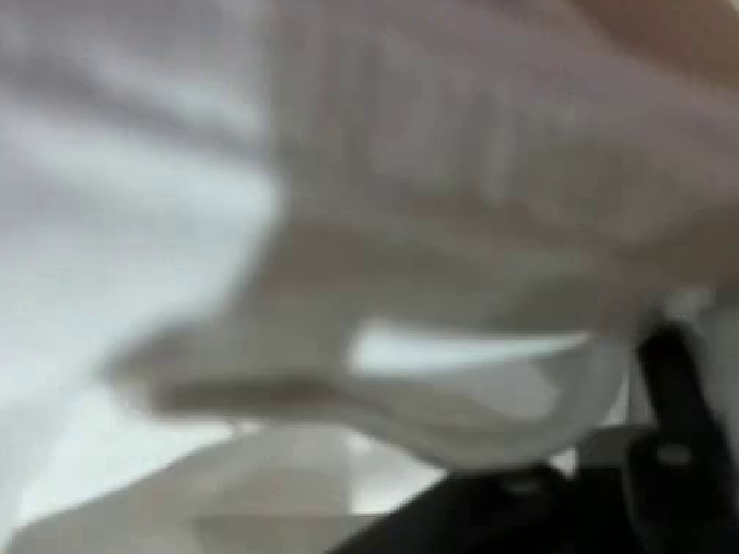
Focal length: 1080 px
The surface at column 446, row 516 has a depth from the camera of 11 cm.
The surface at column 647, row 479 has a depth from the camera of 12 cm.
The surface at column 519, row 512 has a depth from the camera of 11 cm.
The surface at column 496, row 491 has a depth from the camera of 12 cm.
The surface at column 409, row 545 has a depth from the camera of 11 cm.
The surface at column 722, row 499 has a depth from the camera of 11 cm.
